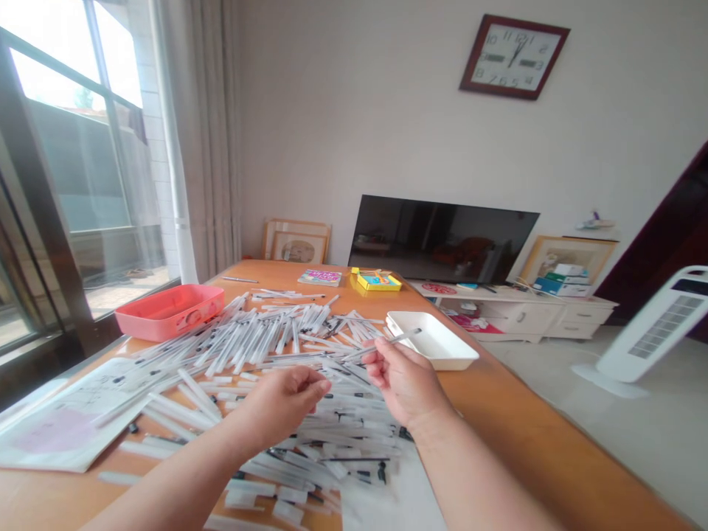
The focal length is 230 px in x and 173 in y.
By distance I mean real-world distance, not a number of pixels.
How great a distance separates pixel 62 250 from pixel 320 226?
1.337 meters

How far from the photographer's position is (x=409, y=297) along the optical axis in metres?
0.932

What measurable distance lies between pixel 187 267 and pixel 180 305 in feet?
2.242

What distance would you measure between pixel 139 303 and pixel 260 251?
57.23 inches

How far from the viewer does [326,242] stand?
1833mm

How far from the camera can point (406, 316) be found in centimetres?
64.1

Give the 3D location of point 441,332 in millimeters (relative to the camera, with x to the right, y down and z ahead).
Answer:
(206, 216, 585)

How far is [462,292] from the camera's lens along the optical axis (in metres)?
1.902

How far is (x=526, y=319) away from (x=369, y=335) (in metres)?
2.048

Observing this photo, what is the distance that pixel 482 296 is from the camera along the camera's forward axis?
75.95 inches

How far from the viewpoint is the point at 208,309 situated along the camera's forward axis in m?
0.529

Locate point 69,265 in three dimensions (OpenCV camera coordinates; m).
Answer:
(-0.882, -0.001, 0.636)

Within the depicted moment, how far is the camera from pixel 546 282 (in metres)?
2.310

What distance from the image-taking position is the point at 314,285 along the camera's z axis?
3.016 feet

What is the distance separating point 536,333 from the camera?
2184 mm

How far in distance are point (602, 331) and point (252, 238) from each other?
11.343ft

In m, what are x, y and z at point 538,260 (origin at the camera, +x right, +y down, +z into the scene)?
(1.680, -0.059, 2.388)
